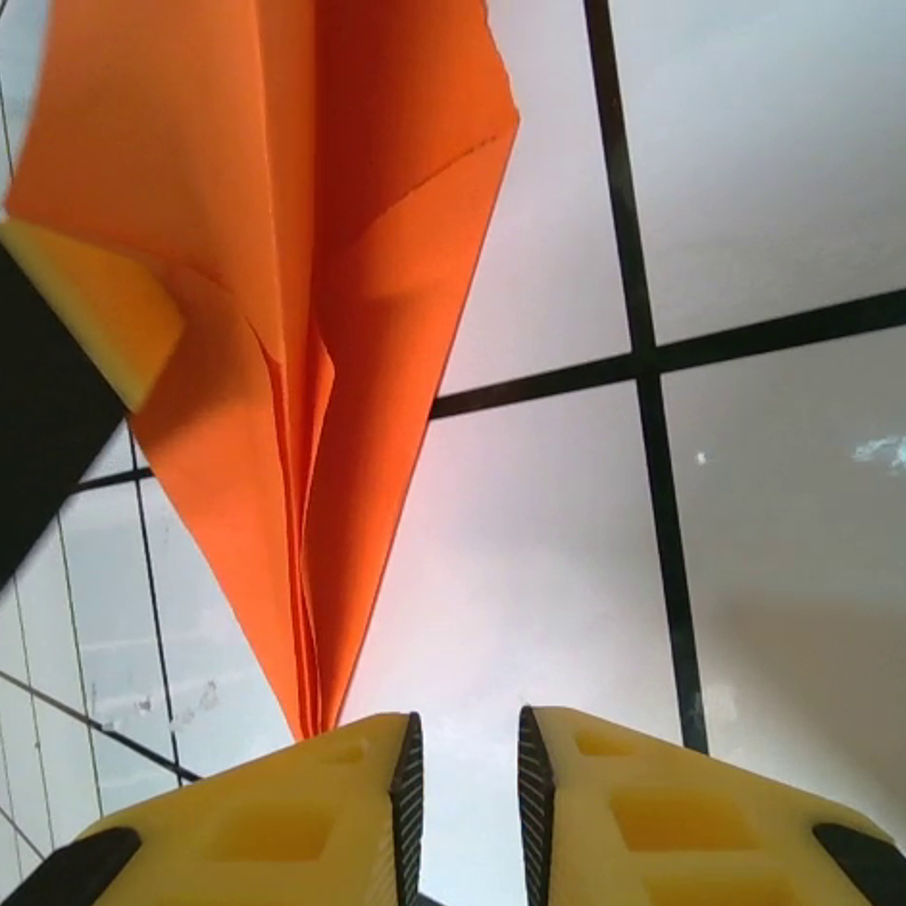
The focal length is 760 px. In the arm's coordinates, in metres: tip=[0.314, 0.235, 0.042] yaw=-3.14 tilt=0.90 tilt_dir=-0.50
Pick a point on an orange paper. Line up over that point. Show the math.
Orange paper: pixel (295, 158)
Where the gripper would land: (624, 686)
Offset right in the picture ≈ -0.052 m
Offset up in the picture ≈ 0.086 m
Picture right, in the arm's axes = (cos(yaw), sin(yaw)) = (cos(-3.14), sin(-3.14)) = (-1.000, -0.002)
Picture up, in the arm's axes = (-sin(yaw), cos(yaw)) = (0.002, -1.000)
Move = offset right · picture right + offset up · picture up = -0.052 · (-1.000, -0.002) + 0.086 · (0.002, -1.000) = (0.052, -0.086) m
Goal = tip + move = (0.314, 0.235) + (0.052, -0.086) = (0.366, 0.149) m
Length of the move = √(0.052² + (-0.086)²) = 0.100 m
Lined up before the move (within 0.02 m)? 0.100 ≥ 0.02, so no
